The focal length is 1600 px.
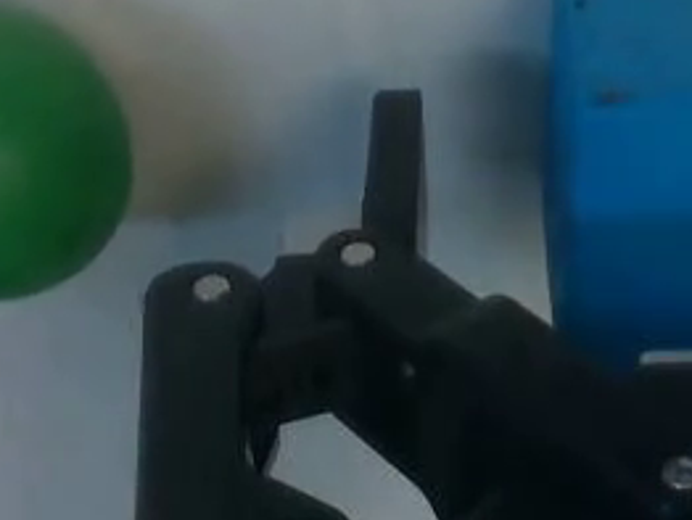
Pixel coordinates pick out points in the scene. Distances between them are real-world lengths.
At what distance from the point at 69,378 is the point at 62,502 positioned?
0.036 metres

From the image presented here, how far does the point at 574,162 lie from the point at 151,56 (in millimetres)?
84

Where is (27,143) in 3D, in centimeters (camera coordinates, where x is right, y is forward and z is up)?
(-4.4, 23.2, 1.6)

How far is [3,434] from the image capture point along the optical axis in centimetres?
32.0

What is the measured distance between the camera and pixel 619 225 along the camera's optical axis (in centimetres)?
21.4

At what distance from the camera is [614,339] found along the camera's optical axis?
22.6cm

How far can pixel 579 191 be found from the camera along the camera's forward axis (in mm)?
211

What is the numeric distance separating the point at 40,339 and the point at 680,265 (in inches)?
5.28

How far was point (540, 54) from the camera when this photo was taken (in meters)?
0.259

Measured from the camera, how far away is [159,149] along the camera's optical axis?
0.903ft

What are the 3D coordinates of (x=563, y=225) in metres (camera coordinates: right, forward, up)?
(0.030, 0.218, 0.005)

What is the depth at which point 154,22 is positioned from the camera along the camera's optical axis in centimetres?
26.0

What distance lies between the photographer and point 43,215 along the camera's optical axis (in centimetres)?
23.7

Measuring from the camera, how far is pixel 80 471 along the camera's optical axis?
1.070 ft

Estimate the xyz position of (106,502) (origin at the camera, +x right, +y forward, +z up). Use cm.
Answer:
(-4.8, 33.2, -5.0)
